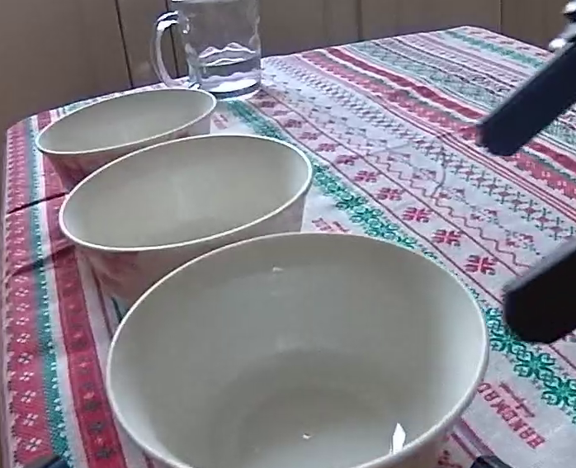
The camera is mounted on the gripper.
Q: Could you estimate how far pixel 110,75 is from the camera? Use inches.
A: 41.3 inches
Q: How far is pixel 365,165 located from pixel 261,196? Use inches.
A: 4.4 inches
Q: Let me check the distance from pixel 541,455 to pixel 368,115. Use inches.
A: 13.3 inches
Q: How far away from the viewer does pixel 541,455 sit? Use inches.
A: 7.1 inches
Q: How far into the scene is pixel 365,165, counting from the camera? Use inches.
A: 15.3 inches
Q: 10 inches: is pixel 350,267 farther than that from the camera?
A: nope
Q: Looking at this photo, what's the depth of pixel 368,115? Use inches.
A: 18.7 inches
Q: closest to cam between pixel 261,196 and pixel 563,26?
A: pixel 261,196
